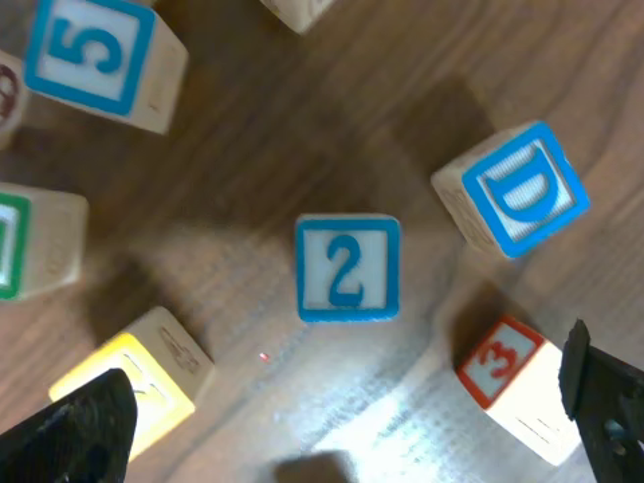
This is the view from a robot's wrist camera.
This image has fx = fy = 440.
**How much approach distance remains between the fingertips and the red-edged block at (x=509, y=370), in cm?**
about 3.7 centimeters

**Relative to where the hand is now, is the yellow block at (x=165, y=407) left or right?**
left

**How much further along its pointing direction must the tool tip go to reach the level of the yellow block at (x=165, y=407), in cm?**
about 2.3 centimeters

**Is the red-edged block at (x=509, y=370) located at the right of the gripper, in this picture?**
yep

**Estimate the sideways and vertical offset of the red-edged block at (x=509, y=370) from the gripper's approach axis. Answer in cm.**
5.4 centimeters to the right / 2.5 centimeters down

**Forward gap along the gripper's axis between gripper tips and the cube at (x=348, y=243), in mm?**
about 43 millimeters

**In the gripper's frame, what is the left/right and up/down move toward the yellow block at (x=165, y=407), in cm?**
5.1 centimeters to the left / 2.6 centimeters down

